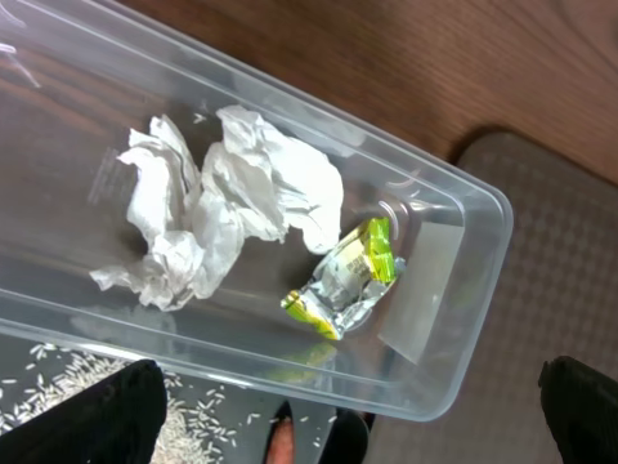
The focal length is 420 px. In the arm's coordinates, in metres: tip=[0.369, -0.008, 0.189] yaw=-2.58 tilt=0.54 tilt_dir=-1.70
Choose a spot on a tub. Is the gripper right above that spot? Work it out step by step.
Tub: pixel (452, 221)
Spot straight below the gripper: (243, 269)
Error right in the picture ≈ 0.123 m
Error up in the picture ≈ 0.034 m
Picture right, in the arm's axes = (cos(yaw), sin(yaw)) = (cos(-2.58), sin(-2.58)) = (-0.846, -0.533)
Picture up, in the arm's axes = (-sin(yaw), cos(yaw)) = (0.533, -0.846)
Move = error right × picture right + error up × picture up = 0.123 × (-0.846, -0.533) + 0.034 × (0.533, -0.846) = (-0.086, -0.094) m
Target = tip + move = (0.369, -0.008) + (-0.086, -0.094) = (0.283, -0.102) m
Distance to move = √((-0.086)² + (-0.094)²) = 0.127 m
Lined up (within 0.02 m)? 0.127 ≥ 0.02, so no
